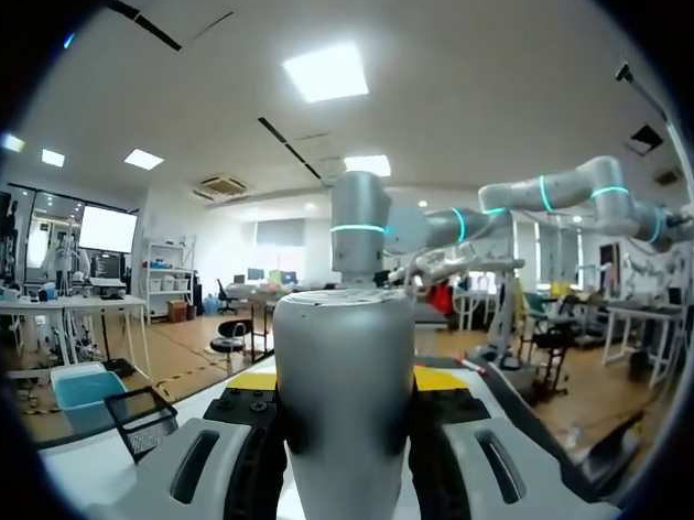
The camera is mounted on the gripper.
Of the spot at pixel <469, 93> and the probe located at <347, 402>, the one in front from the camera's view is the probe located at <347, 402>.
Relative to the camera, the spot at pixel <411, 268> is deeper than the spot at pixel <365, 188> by four feet.
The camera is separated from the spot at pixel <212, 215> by sixteen feet.
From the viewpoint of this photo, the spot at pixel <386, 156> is ten feet away.
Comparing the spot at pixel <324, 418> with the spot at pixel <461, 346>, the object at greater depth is the spot at pixel <461, 346>.
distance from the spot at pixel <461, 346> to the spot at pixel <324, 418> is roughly eleven feet
